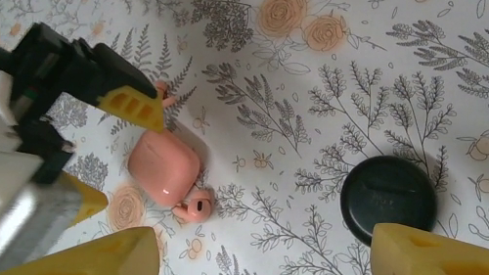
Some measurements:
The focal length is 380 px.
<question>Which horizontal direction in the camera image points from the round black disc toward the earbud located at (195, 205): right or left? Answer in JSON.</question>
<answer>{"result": "left"}</answer>
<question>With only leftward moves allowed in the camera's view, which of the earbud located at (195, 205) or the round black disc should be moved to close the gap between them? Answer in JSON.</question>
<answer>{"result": "the round black disc"}</answer>
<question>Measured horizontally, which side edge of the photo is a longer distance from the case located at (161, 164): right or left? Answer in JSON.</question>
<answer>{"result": "right"}</answer>
